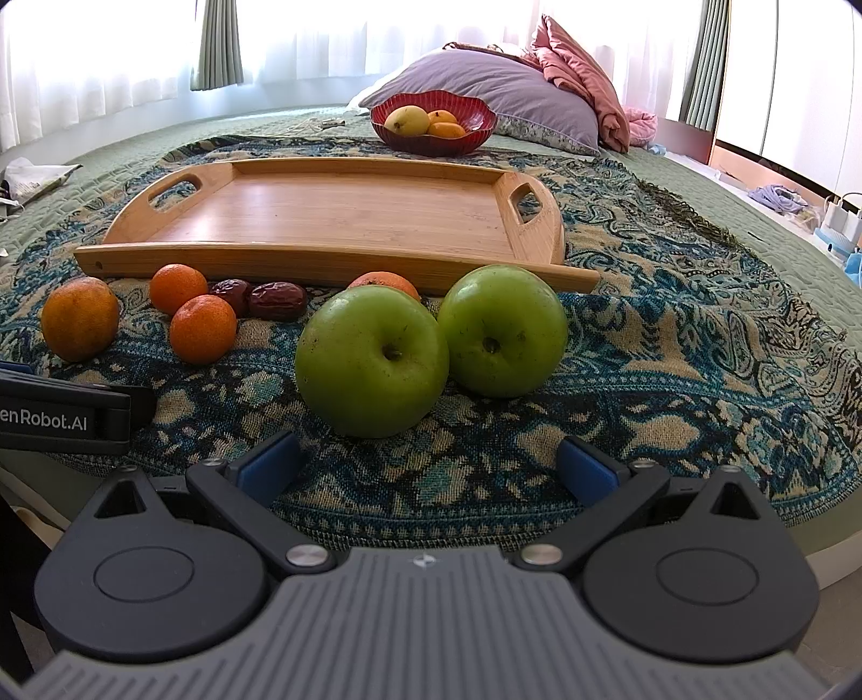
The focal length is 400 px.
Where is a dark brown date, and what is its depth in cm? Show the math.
Location: (273, 300)
Opposite edges: (278, 281), (278, 320)
Span in pixels = 320 - 281 = 39 px
Real span ≈ 2.0 cm
Depth = focal length × real span / span in pixels = 400 × 2.0 / 39 = 20.5 cm
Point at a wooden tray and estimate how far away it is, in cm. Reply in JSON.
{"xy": [297, 219], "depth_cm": 29.9}
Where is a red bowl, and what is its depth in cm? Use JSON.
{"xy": [471, 112], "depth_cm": 64.6}
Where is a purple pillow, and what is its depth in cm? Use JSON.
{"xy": [534, 110], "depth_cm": 84.9}
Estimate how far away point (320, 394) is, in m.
0.13
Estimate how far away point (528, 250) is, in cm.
25.9
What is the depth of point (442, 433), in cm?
15.2
